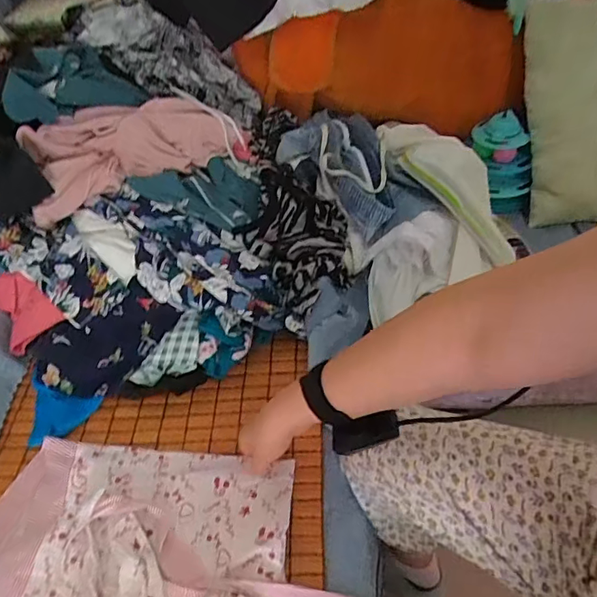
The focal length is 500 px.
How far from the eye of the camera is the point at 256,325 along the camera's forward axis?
2.494ft

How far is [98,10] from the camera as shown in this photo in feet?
2.849

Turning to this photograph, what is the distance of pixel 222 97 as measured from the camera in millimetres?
981

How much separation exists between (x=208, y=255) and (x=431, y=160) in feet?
1.321

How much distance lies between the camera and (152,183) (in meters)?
0.812

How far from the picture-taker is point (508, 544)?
501 millimetres

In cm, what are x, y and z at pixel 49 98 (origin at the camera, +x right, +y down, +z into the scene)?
(-39.6, -31.8, 80.0)

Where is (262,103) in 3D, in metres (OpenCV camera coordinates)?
(-0.074, -0.395, 1.020)

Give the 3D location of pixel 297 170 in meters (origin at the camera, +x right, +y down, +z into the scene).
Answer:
(-0.002, -0.234, 0.921)

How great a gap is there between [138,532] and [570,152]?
0.954 meters

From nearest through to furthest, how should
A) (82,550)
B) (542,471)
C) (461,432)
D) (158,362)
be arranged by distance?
(542,471) → (461,432) → (82,550) → (158,362)

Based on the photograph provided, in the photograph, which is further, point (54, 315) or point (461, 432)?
point (54, 315)

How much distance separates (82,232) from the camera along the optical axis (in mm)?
782

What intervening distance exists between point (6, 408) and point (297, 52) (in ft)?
2.915

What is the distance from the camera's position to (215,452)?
2.256ft

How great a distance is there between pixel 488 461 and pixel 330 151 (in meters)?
0.591

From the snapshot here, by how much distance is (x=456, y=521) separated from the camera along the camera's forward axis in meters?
0.532

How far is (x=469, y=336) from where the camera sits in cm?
36.4

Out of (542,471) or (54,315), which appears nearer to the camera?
(542,471)

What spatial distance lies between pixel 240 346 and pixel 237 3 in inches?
27.15

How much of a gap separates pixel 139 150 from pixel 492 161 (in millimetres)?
642

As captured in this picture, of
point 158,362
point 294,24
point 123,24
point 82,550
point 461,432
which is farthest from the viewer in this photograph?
point 294,24
